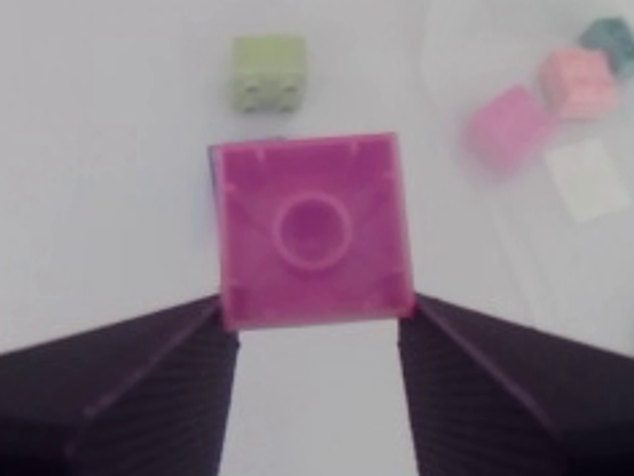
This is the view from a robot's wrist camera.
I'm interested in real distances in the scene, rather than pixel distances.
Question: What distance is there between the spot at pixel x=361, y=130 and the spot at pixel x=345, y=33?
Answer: 5.7 cm.

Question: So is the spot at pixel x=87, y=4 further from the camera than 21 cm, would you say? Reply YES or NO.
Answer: YES.

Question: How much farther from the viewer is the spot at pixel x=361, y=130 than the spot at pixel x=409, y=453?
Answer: 4.9 cm.

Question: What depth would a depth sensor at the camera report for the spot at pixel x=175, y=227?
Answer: 24.9 cm.

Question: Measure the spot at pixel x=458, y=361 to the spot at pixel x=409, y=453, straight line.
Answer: 17.2 cm.

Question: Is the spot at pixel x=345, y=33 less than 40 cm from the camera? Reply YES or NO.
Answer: YES.

